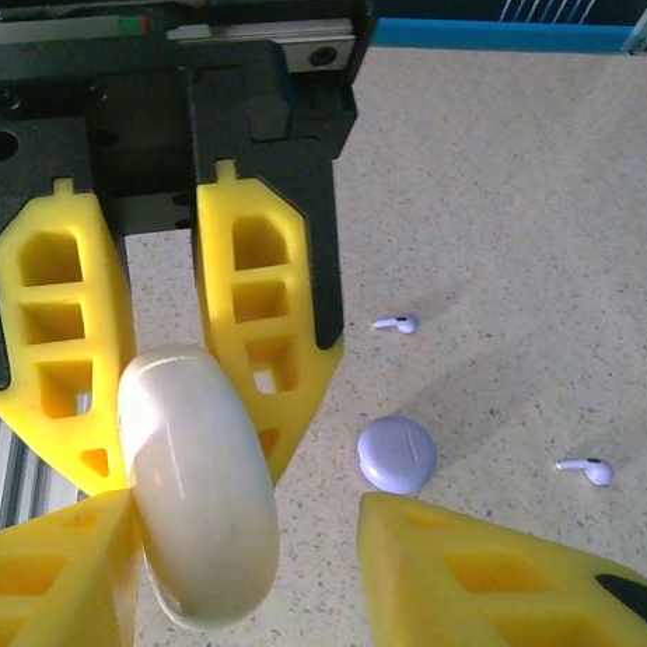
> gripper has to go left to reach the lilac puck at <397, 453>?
no
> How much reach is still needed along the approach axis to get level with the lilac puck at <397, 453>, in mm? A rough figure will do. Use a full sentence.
In the pointing direction, the distance still to close between the jaws and the lilac puck at <397, 453> is 197 mm.
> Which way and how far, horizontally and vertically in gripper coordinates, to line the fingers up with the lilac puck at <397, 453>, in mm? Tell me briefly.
You'd move 92 mm right and 152 mm down.
